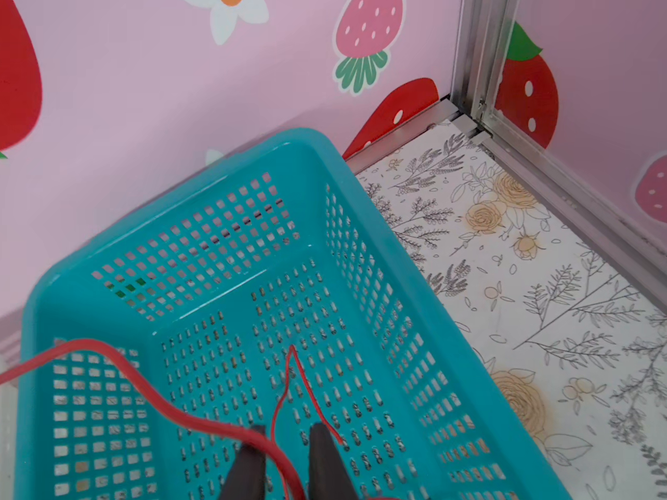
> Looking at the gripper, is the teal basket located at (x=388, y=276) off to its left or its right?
right
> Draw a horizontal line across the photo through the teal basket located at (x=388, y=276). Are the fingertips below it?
Yes.
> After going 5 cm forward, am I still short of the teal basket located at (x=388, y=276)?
Yes.
